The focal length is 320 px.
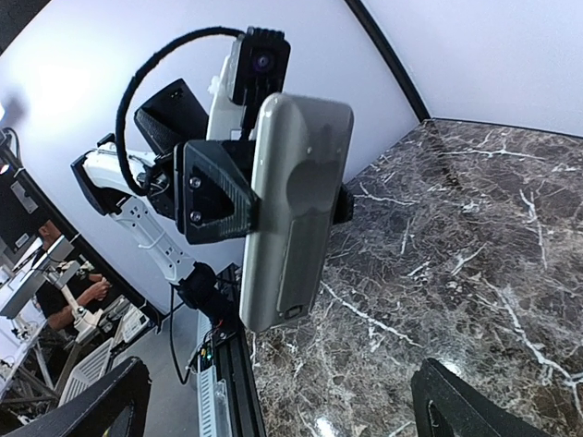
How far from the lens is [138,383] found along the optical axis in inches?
3.30

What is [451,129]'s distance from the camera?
2.319 ft

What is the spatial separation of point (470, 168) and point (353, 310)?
35.7 centimetres

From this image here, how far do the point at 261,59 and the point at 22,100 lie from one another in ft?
2.744

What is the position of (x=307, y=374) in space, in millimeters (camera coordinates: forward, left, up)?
(425, -24, -228)

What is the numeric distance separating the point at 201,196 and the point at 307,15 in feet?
2.512

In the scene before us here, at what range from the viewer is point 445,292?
1.274 feet

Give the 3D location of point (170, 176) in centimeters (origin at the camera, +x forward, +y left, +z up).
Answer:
(31.2, 12.6, 4.3)

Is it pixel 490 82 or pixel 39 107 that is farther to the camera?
pixel 39 107

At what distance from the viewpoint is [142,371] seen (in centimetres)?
8.9

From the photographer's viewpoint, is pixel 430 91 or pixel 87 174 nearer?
pixel 87 174

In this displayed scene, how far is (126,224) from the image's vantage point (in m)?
0.518

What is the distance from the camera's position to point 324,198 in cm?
15.2

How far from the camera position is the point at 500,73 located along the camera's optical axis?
0.508 meters

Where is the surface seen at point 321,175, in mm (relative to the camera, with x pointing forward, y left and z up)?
(145, -14, 20)

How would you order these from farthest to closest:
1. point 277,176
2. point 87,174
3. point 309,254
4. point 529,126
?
point 529,126, point 87,174, point 309,254, point 277,176

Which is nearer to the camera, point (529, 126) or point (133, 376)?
point (133, 376)

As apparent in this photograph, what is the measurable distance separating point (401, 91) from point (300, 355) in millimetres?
778

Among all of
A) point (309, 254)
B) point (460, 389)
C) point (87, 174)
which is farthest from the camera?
point (87, 174)

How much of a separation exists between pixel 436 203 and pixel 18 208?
1115 mm

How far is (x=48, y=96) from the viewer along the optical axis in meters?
0.616

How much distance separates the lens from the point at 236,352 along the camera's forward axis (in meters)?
0.558

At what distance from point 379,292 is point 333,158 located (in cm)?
37.4
